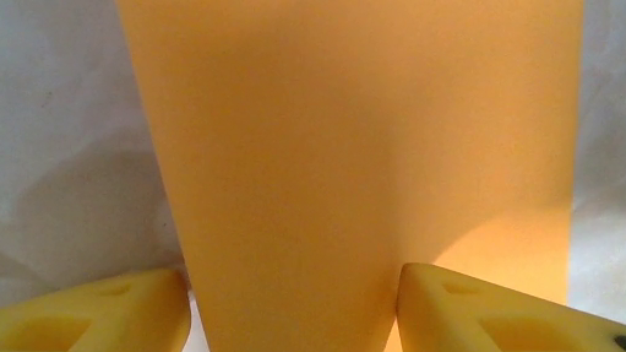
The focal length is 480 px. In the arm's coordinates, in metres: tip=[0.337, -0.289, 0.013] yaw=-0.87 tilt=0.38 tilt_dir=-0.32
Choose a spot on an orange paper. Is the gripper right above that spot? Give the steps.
Orange paper: pixel (337, 57)
Going straight down, the gripper lands at: (285, 285)
Gap right in the picture: about 0.009 m
Gap up in the picture: about 0.045 m
Picture right, in the arm's axes = (cos(yaw), sin(yaw)) = (cos(-0.87), sin(-0.87)) = (0.645, -0.764)
Picture up, in the arm's axes = (-sin(yaw), cos(yaw)) = (0.764, 0.645)
Move = gap right * picture right + gap up * picture up = 0.009 * (0.645, -0.764) + 0.045 * (0.764, 0.645) = (0.040, 0.022) m
New position = tip + move = (0.337, -0.289) + (0.040, 0.022) = (0.377, -0.267) m
Length of the move = sqrt(0.040^2 + 0.022^2) = 0.046 m
Lined up (within 0.02 m)? 0.046 >= 0.02, so no
